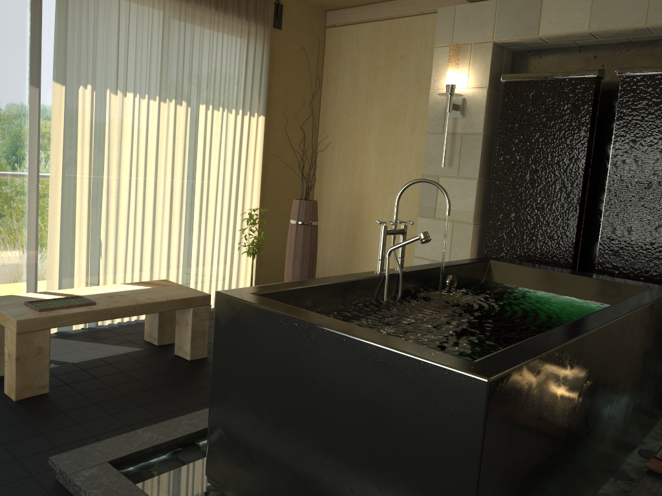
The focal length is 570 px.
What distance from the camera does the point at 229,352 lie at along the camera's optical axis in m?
2.02

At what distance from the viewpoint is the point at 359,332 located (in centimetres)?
167

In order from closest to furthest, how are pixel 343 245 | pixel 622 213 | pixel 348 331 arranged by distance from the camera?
pixel 348 331 → pixel 622 213 → pixel 343 245

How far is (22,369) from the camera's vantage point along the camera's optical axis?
2.75m

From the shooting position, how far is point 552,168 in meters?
3.63

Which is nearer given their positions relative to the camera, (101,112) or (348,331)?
(348,331)

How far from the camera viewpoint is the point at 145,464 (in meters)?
2.25

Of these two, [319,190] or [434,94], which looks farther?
[319,190]

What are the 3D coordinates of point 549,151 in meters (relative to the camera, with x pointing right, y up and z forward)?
(1.39, 0.56, 3.64)

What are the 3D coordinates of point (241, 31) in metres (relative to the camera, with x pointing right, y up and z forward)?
(-0.71, 1.64, 4.52)

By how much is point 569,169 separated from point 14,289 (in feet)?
11.9

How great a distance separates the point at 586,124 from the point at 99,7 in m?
3.15

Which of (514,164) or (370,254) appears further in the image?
(370,254)

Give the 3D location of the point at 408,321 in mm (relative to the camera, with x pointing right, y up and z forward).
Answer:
(312, -332, 2297)

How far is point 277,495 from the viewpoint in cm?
188

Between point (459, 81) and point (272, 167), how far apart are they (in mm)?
1796

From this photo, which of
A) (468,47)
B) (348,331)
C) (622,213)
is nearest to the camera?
(348,331)

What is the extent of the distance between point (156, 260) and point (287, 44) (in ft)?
7.15

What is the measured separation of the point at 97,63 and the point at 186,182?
1.03m

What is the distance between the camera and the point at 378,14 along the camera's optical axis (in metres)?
4.86

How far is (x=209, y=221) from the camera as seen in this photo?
4535mm

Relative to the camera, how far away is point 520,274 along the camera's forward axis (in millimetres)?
3308

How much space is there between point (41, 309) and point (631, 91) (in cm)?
343
